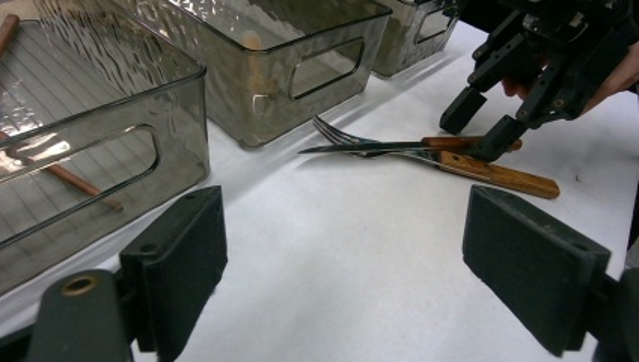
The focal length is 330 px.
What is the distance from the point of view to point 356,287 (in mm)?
179

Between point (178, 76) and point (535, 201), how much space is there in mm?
270

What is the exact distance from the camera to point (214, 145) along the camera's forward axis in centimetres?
23.4

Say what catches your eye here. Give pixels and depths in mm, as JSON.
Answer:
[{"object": "fork", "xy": [354, 139], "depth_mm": 263}]

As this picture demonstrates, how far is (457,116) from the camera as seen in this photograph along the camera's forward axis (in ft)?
0.928

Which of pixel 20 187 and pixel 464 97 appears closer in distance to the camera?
pixel 20 187

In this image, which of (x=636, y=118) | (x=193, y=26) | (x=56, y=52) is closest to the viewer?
(x=193, y=26)

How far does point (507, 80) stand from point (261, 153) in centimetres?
21.9

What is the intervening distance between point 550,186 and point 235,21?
14.04 inches

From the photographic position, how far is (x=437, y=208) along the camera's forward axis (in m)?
0.230

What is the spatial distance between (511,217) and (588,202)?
25.5 centimetres

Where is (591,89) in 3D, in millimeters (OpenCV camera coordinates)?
(175, -58, 207)

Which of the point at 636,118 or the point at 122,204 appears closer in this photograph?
the point at 122,204

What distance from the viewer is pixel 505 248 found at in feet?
0.268

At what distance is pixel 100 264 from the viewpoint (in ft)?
0.533

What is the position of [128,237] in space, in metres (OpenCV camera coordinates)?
(-0.102, 0.031, 0.174)

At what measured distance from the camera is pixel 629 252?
0.241 metres

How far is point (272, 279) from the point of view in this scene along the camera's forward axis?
0.569 feet
